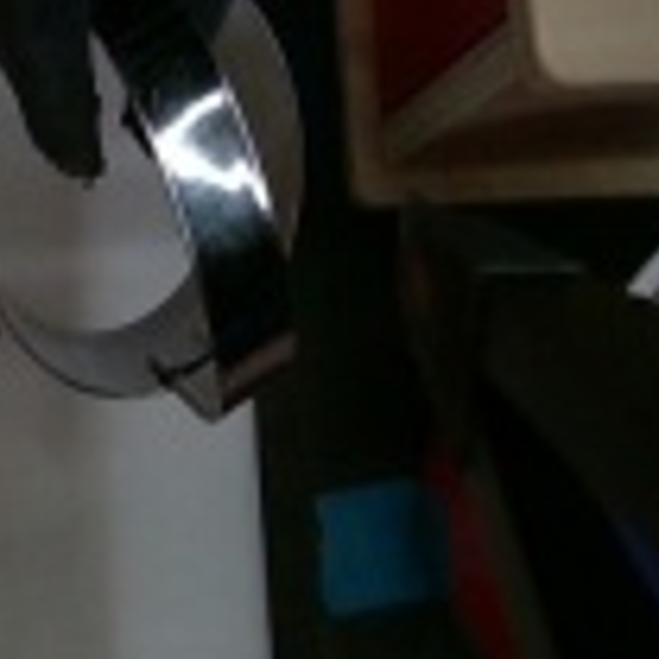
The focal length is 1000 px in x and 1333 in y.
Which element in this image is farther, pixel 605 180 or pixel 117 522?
pixel 605 180

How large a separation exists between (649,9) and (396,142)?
89 mm

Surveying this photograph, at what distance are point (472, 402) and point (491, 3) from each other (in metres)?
0.107

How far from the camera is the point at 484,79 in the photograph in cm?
22.1

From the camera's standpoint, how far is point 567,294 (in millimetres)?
117

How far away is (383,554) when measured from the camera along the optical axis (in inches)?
10.94

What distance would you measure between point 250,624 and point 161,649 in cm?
2.3

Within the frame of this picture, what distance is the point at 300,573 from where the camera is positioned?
270mm

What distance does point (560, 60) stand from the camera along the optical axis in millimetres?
186

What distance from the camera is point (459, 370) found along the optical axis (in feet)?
0.436

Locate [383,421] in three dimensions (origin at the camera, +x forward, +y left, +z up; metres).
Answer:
(0.281, -0.013, -0.018)

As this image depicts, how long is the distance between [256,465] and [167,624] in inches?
1.48

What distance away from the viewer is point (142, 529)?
0.257 metres

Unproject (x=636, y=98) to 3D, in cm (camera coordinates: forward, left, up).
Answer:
(20.5, -5.9, 3.4)

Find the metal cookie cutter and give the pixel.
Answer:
(167, 205)

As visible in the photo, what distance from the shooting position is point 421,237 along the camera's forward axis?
0.140 meters
